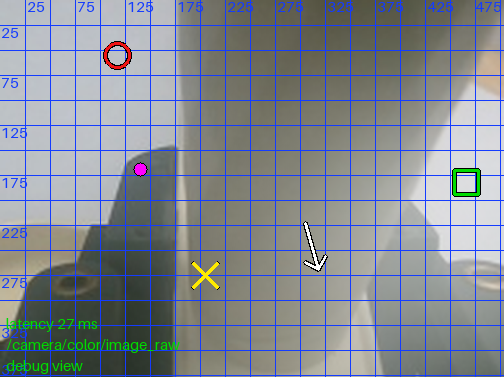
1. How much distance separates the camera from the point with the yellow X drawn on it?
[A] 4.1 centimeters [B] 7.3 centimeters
[B] 7.3 centimeters
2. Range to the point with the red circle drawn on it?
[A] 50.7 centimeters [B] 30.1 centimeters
[B] 30.1 centimeters
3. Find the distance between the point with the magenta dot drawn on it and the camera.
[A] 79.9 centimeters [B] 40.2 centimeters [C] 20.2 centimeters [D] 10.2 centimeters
[D] 10.2 centimeters
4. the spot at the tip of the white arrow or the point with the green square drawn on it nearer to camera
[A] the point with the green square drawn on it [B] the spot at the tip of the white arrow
[B] the spot at the tip of the white arrow
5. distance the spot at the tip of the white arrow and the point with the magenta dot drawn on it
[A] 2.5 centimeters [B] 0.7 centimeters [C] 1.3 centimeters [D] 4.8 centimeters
[D] 4.8 centimeters
